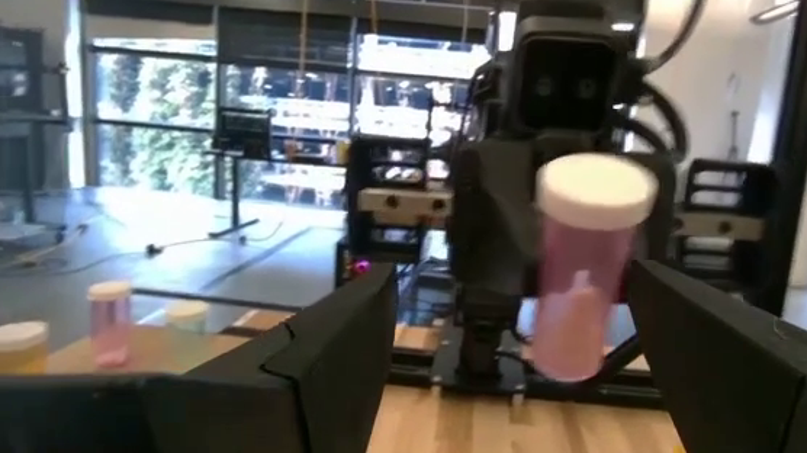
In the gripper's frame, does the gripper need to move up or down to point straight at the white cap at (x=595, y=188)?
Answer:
In gripper coordinates, the vertical direction toward the white cap at (x=595, y=188) is up.
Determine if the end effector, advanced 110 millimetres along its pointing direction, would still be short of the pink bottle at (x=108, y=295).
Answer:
Yes.
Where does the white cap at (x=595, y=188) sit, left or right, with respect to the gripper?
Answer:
The lateral correction needed for the white cap at (x=595, y=188) is to the right.
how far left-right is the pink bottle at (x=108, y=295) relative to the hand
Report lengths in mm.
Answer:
In the left-right direction, the pink bottle at (x=108, y=295) is displaced from the claw by 275 millimetres to the left.
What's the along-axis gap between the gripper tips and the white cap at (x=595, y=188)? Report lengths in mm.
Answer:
The forward distance from the fingertips along the gripper's pointing direction to the white cap at (x=595, y=188) is 6 millimetres.
